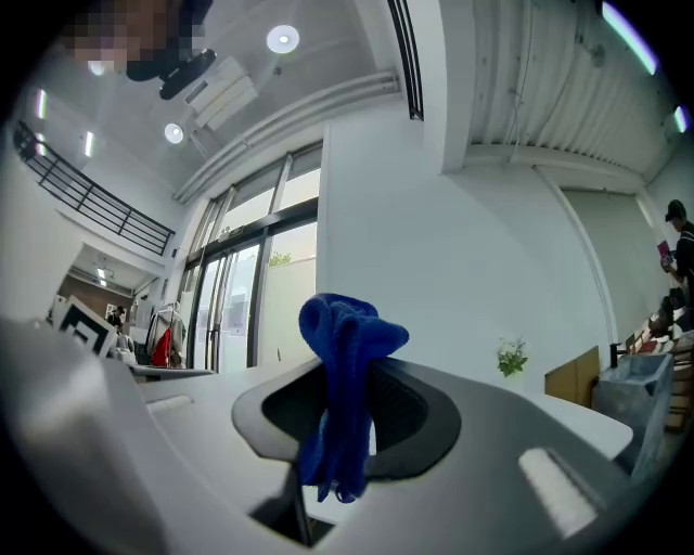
**Question:** If I drew a straight line from point [411, 357] to the cloth at pixel [345, 370], how long would it be, in m? Use a full sentence.
**Answer:** The distance separating point [411, 357] and the cloth at pixel [345, 370] is roughly 0.94 meters.

**Question:** depth check: the cloth at pixel [345, 370] beyond point [411, 357]? Write 1 for yes and 0 for no.
**Answer:** 0

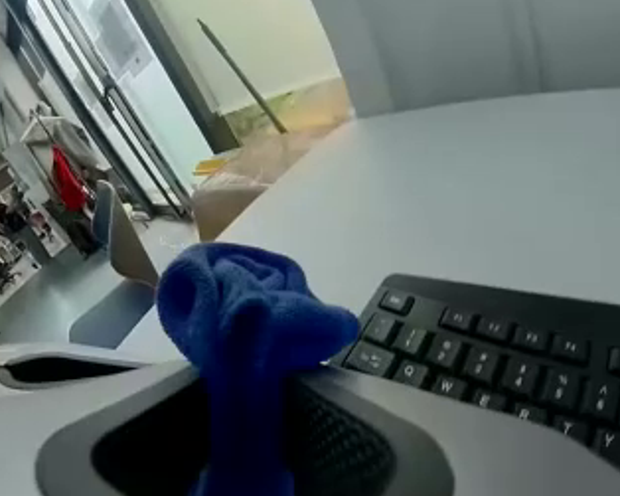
**Question:** If I drew a straight line from point [332, 396] to the cloth at pixel [235, 386], how long would it be, in m? Use a full sentence.
**Answer:** The distance separating point [332, 396] and the cloth at pixel [235, 386] is roughly 0.03 meters.

**Question:** depth check: the cloth at pixel [235, 386] beyond point [310, 10]? Write 1 for yes and 0 for no.
**Answer:** 0

